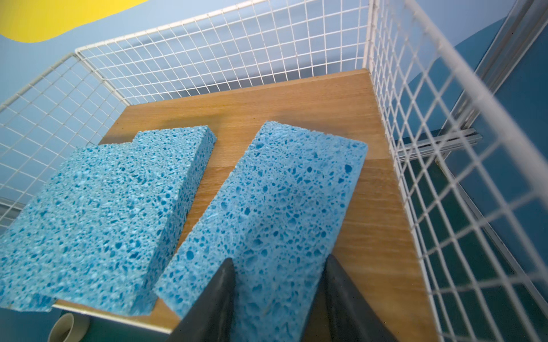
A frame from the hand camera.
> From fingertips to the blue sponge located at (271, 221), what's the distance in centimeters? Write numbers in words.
two centimetres
